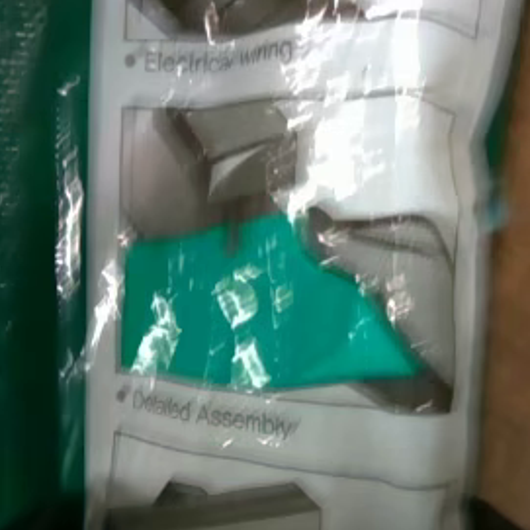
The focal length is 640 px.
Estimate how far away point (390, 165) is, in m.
0.099
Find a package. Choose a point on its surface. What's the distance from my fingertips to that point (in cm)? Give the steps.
Where the fingertips would meet: pixel (262, 528), depth ≈ 9.5 cm
Package: pixel (302, 63), depth ≈ 10.0 cm
Ahead = object depth − fingertip depth = 10.0 − 9.5 = 0.5 cm
Right of the fingertips ≈ 0.6 cm
Down from the fingertips ≈ -7.1 cm
Total distance = √(ahead² + right² + down²) = √(0.5² + 0.6² + (-7.1)²) = 7.1 cm
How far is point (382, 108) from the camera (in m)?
0.099
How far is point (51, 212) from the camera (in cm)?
10.5
